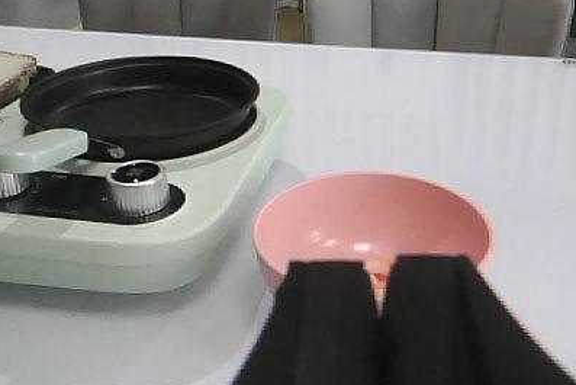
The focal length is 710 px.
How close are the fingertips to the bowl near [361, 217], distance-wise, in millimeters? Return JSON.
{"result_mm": 325}
